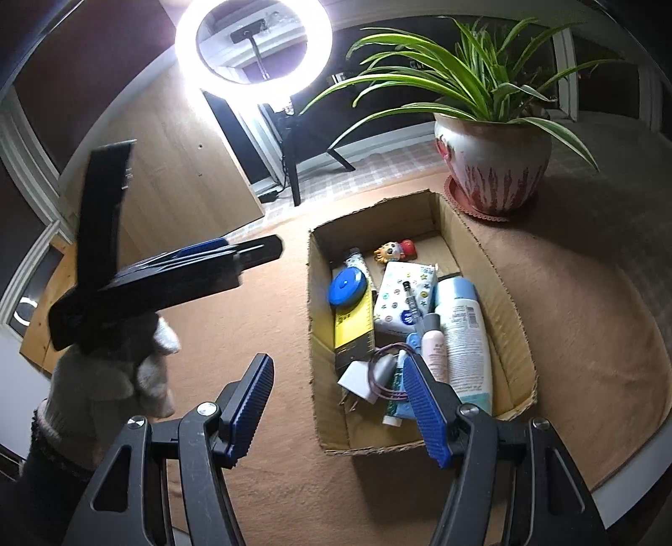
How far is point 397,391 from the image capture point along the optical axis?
0.650 feet

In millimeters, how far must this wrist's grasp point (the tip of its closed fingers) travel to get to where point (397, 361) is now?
110

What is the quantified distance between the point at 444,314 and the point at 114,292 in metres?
0.247

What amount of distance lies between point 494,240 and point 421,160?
0.265 meters

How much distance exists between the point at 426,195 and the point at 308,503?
362mm

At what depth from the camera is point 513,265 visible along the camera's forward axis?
10.02 inches

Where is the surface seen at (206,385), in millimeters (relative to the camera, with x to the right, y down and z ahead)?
(-184, 132, 314)

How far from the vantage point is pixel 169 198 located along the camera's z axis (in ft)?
1.557

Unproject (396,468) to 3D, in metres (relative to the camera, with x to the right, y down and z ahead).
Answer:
(0.052, 0.156, 0.186)

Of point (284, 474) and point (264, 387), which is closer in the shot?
point (264, 387)

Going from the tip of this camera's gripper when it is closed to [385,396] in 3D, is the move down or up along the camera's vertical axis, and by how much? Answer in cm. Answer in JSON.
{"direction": "down", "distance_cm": 5.1}

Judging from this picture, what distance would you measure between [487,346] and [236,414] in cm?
20.3

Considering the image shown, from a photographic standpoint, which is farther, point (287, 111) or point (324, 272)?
point (287, 111)

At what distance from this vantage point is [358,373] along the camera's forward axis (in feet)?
0.728

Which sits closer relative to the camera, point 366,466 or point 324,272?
point 366,466

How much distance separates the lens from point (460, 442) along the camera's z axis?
62 millimetres

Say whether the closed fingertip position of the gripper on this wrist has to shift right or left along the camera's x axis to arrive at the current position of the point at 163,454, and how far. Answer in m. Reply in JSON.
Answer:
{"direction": "left", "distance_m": 0.057}

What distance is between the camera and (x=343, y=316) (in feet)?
0.916

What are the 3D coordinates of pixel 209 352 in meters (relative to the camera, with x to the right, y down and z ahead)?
(-0.192, 0.091, 0.348)

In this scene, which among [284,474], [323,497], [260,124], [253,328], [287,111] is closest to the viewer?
[323,497]

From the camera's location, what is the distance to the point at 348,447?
0.205 m

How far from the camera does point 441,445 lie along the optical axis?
0.064 metres

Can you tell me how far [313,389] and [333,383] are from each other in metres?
0.040

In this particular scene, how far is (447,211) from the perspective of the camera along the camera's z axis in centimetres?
26.9

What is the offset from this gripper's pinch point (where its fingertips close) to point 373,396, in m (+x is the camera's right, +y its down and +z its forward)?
(0.030, 0.053, 0.080)

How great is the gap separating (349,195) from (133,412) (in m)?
0.449

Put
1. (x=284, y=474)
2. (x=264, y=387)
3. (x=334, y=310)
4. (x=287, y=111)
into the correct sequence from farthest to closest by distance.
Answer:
(x=287, y=111), (x=334, y=310), (x=284, y=474), (x=264, y=387)
